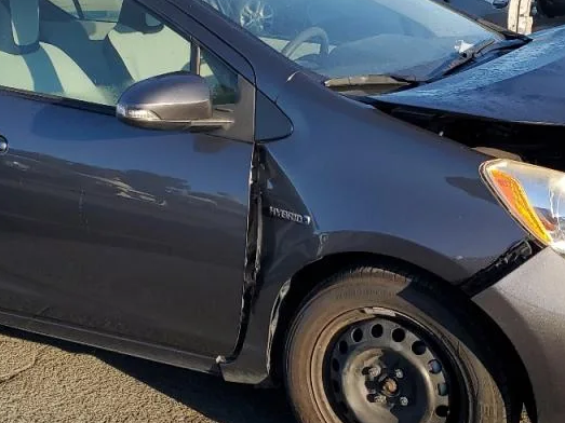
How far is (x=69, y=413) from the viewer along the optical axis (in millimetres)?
3827

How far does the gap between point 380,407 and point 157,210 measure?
0.92 m

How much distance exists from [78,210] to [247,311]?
677 millimetres

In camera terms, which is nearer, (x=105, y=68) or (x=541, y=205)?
(x=541, y=205)

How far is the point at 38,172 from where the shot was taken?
3502 mm

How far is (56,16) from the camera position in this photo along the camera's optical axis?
3698mm

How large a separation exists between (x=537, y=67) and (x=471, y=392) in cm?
112

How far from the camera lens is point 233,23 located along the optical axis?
3387mm

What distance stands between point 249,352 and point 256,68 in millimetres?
894

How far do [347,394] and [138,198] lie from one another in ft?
2.94

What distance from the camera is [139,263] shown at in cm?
339

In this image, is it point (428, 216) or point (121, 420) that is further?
point (121, 420)

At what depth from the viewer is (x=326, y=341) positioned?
3162 mm

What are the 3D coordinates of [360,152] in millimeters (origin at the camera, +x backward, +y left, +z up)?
(-3044, -225, 172)

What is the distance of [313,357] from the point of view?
3.19 m

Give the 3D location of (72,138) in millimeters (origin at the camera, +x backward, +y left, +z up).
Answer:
(-3447, 698, 243)

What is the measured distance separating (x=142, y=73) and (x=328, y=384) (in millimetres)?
1185

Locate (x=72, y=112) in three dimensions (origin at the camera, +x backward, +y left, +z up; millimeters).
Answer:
(-3499, 709, 334)

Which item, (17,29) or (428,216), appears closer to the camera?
(428,216)

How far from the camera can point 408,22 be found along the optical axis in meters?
4.08

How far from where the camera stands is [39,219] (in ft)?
11.6
